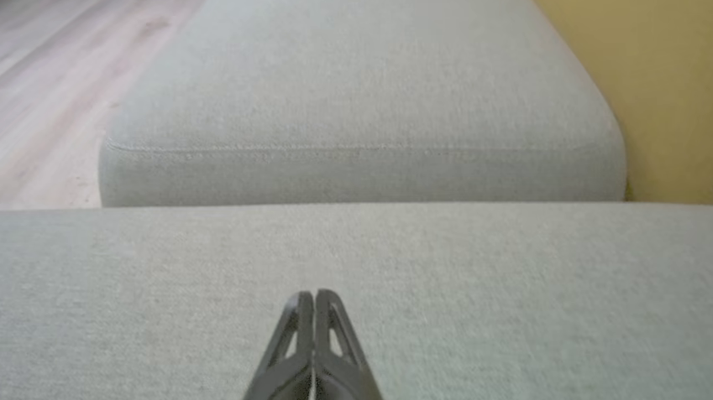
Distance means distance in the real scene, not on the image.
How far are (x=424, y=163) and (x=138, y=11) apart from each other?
1920 mm

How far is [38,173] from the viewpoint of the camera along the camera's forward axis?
946mm

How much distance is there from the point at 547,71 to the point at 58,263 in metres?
0.482

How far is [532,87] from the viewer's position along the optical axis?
0.454 m

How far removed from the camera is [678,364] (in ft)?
0.608

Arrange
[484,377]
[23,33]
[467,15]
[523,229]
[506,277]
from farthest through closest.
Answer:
[23,33] > [467,15] > [523,229] > [506,277] > [484,377]

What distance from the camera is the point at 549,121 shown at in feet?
1.382

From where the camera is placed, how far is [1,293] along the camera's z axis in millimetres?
206

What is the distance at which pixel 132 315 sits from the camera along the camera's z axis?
0.640 feet

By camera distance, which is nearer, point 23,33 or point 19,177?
point 19,177

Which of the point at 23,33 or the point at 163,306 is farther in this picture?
the point at 23,33

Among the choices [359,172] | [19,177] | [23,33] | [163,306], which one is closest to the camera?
[163,306]

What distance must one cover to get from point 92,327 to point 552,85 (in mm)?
460

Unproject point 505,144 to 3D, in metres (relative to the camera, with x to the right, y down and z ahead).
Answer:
(0.134, -0.048, 0.407)

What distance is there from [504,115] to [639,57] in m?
0.192

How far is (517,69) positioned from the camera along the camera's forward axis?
479mm

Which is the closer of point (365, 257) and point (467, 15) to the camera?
point (365, 257)

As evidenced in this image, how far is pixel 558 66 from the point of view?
49.6 cm

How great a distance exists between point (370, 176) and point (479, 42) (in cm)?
22.1

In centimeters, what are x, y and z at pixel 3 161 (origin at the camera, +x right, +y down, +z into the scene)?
(-90.5, -10.9, 98.8)

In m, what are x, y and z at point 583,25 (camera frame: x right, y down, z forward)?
(0.295, -0.226, 0.618)

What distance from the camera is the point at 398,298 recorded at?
0.211 m

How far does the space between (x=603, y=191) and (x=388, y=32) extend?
0.944 ft
